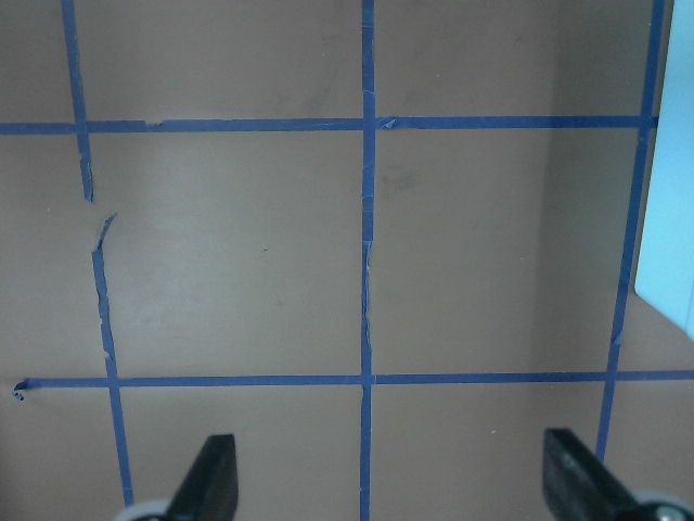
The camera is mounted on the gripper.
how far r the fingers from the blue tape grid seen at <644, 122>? 40.4cm
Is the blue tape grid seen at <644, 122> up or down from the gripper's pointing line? up
